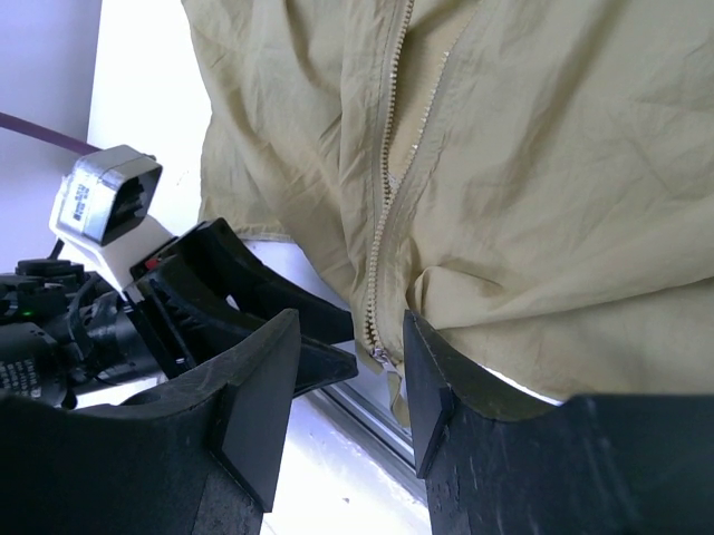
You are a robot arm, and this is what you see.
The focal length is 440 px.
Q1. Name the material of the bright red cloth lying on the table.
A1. The cloth is tan, not red.

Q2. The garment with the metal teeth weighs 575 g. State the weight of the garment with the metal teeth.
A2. The garment weighs 575 g.

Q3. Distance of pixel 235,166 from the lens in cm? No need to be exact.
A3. Somewhere near 37 cm.

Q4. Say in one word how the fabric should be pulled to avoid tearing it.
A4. Gently

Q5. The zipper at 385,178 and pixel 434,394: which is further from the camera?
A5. Looks like the zipper at 385,178.

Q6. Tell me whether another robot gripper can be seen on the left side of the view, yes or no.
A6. Yes, another robot gripper is visible on the left.

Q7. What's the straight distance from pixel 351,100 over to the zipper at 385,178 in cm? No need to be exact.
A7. 5 cm or so.

